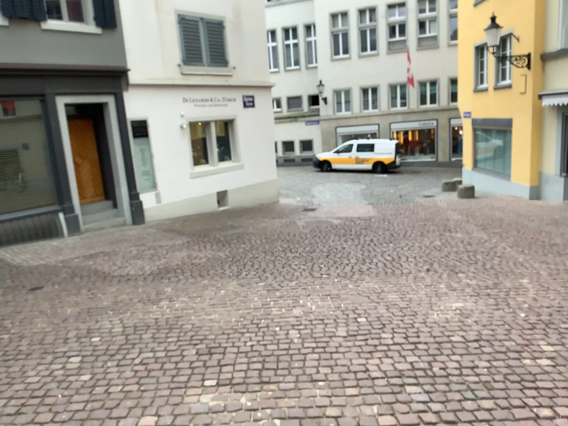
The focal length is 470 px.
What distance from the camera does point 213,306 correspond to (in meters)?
4.86

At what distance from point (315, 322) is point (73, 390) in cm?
204

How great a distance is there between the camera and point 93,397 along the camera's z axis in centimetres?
298

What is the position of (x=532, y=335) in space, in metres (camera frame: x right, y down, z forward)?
(2.03, 0.98, 3.76)

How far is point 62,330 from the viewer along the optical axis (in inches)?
169

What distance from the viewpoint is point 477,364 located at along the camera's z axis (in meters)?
3.28

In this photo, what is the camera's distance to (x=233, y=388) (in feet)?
9.92

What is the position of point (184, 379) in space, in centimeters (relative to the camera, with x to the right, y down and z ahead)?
(-64, 113, 318)

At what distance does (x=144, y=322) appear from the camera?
14.5 feet

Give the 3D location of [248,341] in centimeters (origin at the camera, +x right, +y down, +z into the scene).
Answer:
(-25, 104, 381)

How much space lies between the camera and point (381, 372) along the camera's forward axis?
3184 mm

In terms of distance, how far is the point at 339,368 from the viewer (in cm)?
327

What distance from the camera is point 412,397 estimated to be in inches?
113

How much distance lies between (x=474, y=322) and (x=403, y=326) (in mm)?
636
